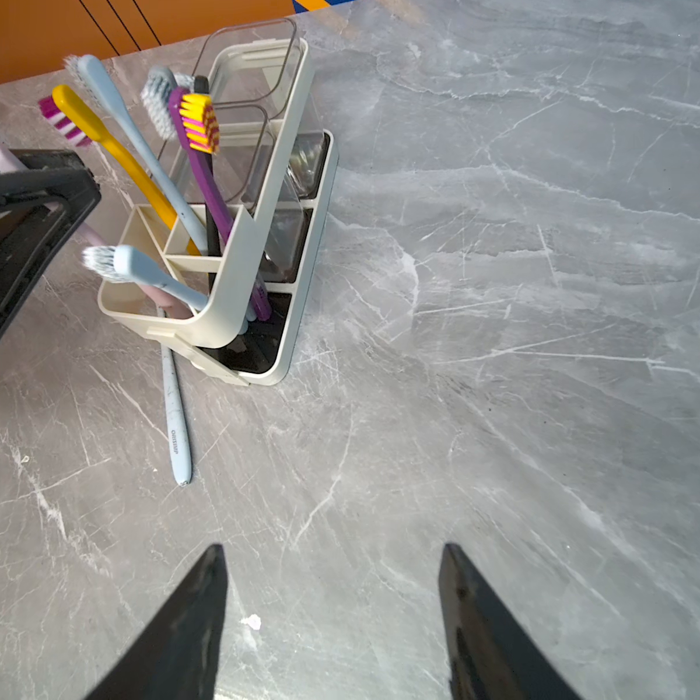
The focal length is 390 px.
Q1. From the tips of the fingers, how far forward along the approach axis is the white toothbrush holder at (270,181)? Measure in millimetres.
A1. about 209 millimetres

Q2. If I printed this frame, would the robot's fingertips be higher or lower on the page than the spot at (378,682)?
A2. higher

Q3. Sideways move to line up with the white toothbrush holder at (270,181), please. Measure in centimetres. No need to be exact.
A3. left: 4 centimetres

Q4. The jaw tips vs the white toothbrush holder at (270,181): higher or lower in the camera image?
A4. lower

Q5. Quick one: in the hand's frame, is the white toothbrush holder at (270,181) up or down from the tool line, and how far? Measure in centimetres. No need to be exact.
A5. up: 6 centimetres

